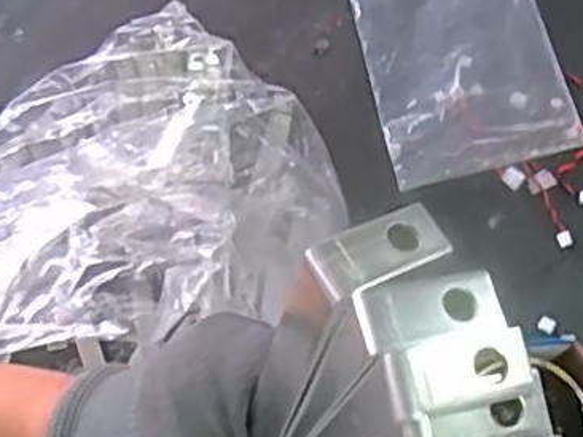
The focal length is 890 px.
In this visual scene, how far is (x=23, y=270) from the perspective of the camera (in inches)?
20.53

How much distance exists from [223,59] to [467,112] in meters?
0.199

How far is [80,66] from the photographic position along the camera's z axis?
72.3 cm

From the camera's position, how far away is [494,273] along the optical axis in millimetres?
671

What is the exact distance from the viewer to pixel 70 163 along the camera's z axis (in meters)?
0.601

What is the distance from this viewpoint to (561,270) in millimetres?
660

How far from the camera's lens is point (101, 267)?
0.507 metres

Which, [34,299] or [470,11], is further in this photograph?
[470,11]

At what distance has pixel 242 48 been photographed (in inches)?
30.05

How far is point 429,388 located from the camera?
7.63 inches

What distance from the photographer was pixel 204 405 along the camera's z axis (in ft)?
0.929

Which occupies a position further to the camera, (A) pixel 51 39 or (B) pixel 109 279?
(A) pixel 51 39

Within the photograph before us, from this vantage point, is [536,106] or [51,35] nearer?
[536,106]

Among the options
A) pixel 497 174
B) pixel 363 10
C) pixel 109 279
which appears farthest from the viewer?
pixel 363 10

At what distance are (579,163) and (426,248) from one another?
507mm

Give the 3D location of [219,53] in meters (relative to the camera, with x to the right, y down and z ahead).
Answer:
(-0.058, -0.132, 0.718)

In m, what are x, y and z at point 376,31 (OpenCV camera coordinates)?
(0.072, -0.158, 0.745)

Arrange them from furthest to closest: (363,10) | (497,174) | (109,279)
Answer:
(363,10) > (497,174) > (109,279)

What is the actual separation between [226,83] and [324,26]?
0.109m

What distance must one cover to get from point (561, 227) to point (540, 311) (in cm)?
6.8

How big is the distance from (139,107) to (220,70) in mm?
72

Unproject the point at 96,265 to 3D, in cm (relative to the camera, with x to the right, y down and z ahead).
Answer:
(-10.7, 2.6, 50.7)

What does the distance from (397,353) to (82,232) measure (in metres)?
0.361
